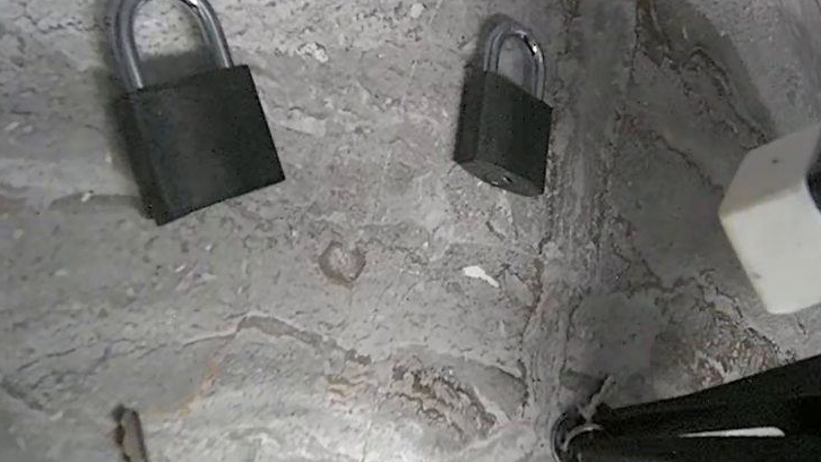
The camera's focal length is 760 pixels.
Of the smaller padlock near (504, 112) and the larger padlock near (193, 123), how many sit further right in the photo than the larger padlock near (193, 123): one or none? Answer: one
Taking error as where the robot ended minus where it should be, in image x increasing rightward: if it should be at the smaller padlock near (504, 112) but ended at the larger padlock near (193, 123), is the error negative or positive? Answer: negative
